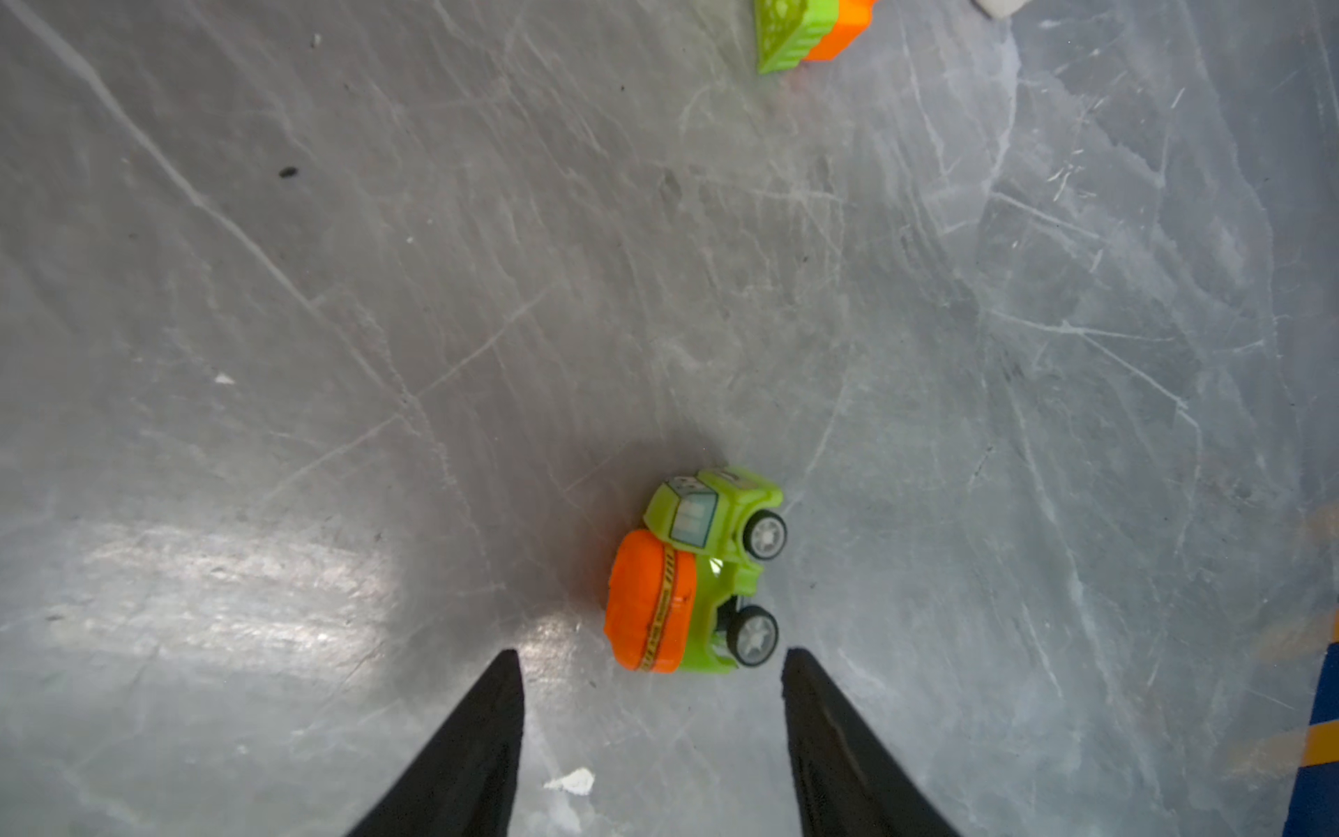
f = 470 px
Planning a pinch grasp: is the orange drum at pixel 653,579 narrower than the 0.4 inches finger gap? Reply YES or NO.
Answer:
NO.
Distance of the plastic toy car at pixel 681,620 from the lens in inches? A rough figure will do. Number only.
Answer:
4
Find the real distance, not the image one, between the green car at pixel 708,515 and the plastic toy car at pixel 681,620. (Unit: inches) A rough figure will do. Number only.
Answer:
1
